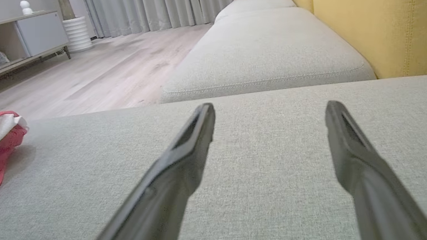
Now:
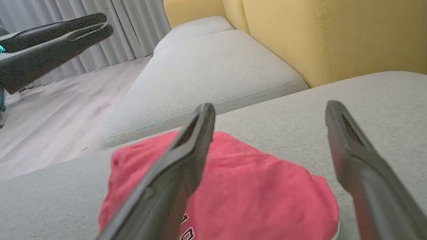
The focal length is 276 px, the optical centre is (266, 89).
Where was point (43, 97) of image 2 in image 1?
[111, 47]
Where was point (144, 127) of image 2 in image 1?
[202, 89]
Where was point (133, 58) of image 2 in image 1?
[194, 24]
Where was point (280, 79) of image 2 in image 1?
[347, 64]
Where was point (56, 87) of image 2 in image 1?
[123, 40]
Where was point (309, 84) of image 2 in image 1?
[378, 75]
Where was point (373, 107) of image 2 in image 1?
out of view
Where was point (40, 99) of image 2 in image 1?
[108, 49]
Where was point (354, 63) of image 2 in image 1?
out of view
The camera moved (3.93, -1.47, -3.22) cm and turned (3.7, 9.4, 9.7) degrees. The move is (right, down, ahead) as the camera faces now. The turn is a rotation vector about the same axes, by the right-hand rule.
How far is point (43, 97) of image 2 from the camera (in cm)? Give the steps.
In image 1: (111, 47)
Lens distortion: small
Corrected for the turn = (111, 47) rotated by (-3.7, -9.4, -9.7) degrees = (42, 95)
Parallax in y = 95 - 97 = -2 px, too small to triangulate
Depth by eye ≈ 278.5 cm
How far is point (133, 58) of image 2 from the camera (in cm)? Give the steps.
In image 1: (194, 24)
Lens distortion: small
Corrected for the turn = (194, 24) rotated by (-3.7, -9.4, -9.7) degrees = (135, 57)
Parallax in x = 135 - 133 = 2 px, too small to triangulate
Depth by eye ≈ 363.3 cm
